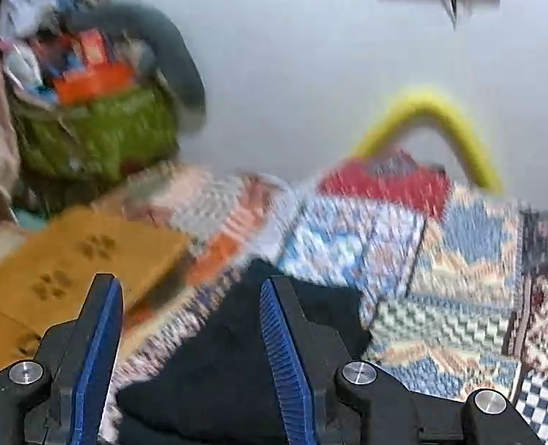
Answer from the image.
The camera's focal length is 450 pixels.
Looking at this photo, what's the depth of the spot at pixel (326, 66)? About 4.8 ft from the camera.
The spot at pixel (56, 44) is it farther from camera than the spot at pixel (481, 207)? Yes
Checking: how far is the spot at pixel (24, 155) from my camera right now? Roughly 5.2 ft from the viewpoint.
